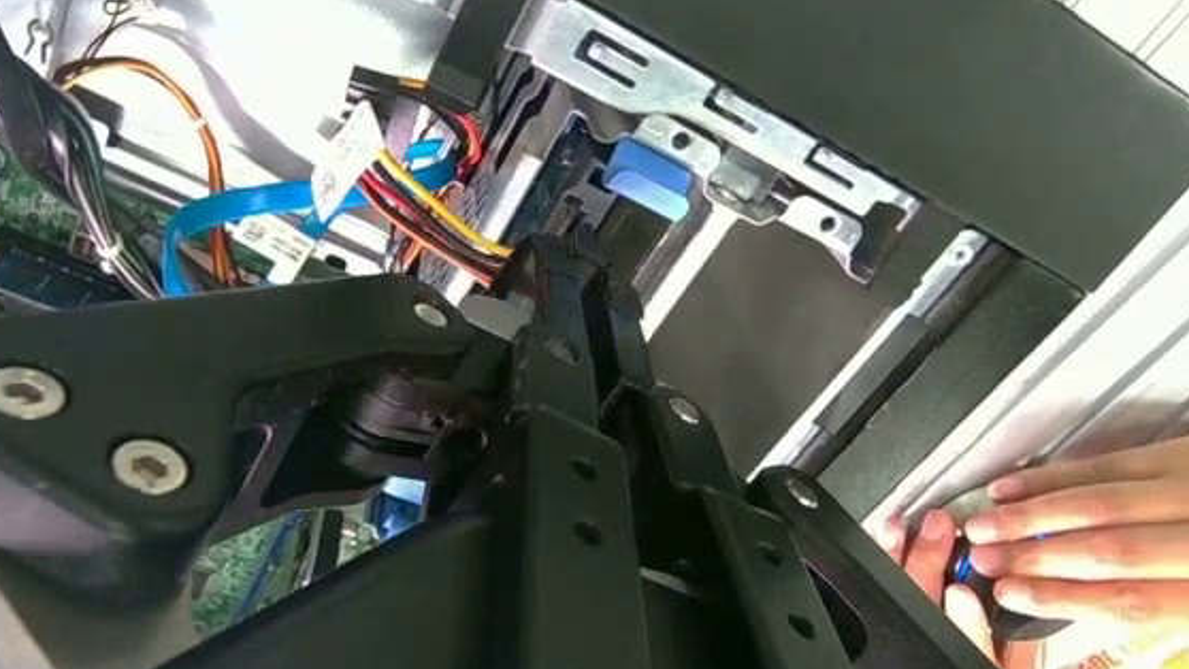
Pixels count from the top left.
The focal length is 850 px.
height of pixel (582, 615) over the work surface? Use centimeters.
26 centimetres
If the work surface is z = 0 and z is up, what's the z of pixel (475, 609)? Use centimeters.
26 centimetres
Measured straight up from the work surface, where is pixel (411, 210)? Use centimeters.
15 centimetres
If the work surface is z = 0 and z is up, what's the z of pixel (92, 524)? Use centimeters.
26 centimetres
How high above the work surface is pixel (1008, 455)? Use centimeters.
0 centimetres
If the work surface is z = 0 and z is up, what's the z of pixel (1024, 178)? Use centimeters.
17 centimetres
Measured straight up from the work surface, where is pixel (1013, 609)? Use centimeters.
6 centimetres
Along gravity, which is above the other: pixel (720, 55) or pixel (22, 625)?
pixel (22, 625)
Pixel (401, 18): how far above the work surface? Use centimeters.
0 centimetres
